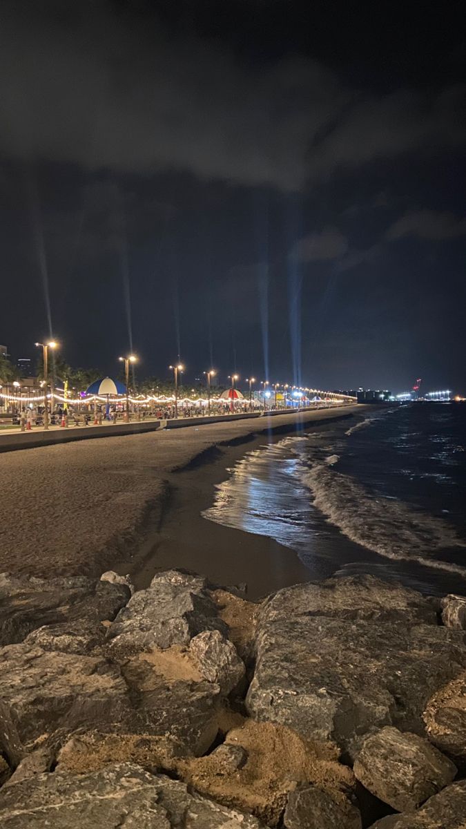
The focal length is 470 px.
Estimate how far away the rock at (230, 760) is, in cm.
340.0
